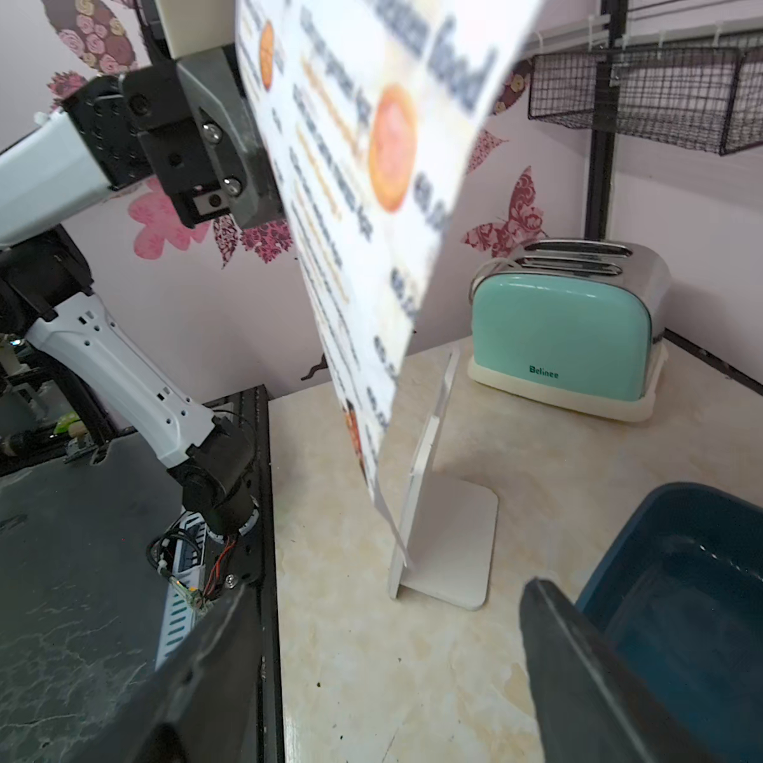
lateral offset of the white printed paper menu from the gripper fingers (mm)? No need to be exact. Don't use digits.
Left by three millimetres.
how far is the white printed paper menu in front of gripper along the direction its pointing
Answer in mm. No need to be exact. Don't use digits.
Eight millimetres.
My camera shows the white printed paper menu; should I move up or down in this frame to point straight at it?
Up.
